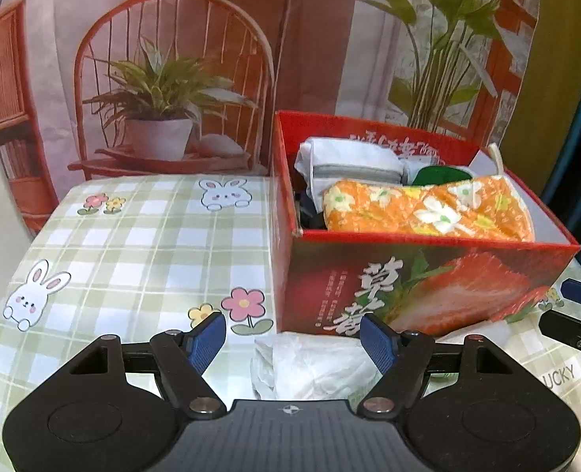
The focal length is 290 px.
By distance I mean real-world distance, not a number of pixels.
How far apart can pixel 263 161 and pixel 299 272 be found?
0.41m

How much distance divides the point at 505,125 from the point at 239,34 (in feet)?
1.82

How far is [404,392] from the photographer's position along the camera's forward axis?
0.06m

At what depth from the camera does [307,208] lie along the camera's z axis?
267 millimetres

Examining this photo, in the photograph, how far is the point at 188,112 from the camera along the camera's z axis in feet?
1.57

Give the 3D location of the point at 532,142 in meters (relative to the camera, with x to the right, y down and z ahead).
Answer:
(0.567, -0.228, 0.493)

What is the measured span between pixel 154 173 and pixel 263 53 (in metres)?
0.32

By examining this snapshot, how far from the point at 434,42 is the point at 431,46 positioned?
0.43 inches

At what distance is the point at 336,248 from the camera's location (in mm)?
166

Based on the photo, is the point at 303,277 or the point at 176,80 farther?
the point at 176,80

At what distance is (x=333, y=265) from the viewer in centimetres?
17.5

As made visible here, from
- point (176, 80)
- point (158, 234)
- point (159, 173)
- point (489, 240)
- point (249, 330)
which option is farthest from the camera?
point (159, 173)

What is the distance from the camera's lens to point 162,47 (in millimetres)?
393

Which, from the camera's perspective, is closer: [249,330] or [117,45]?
[249,330]

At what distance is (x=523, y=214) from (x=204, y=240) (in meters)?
0.34

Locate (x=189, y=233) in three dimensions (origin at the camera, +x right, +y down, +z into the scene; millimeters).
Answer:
(-121, -3, 344)

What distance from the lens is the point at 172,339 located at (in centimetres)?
9.0

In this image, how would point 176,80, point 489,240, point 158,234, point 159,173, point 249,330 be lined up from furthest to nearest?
point 159,173, point 176,80, point 158,234, point 249,330, point 489,240

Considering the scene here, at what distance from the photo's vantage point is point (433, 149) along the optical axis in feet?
1.17

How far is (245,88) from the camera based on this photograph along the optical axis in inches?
18.00

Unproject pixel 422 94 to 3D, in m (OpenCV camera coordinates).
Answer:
(0.237, -0.259, 0.455)

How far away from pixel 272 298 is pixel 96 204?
0.30 m

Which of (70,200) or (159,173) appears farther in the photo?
(159,173)
